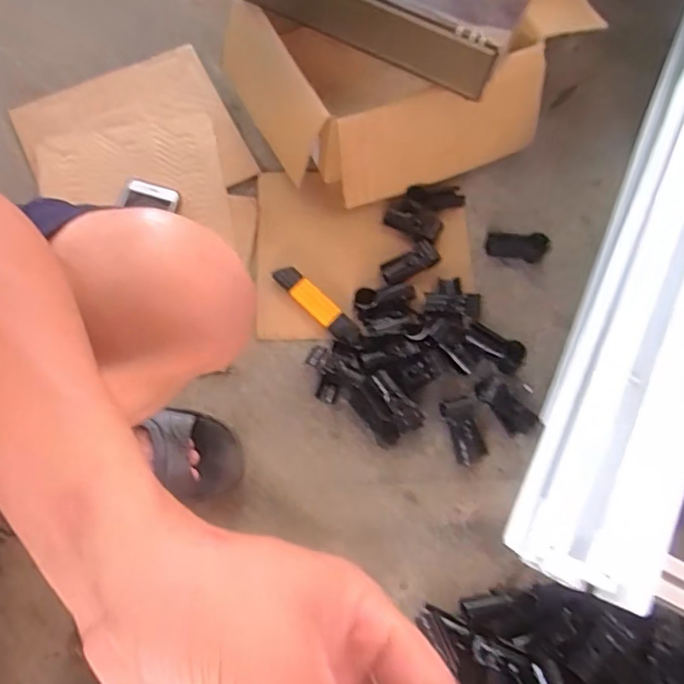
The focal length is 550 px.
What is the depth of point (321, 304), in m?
0.719
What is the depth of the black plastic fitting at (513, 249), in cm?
74.7
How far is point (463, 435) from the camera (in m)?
0.665
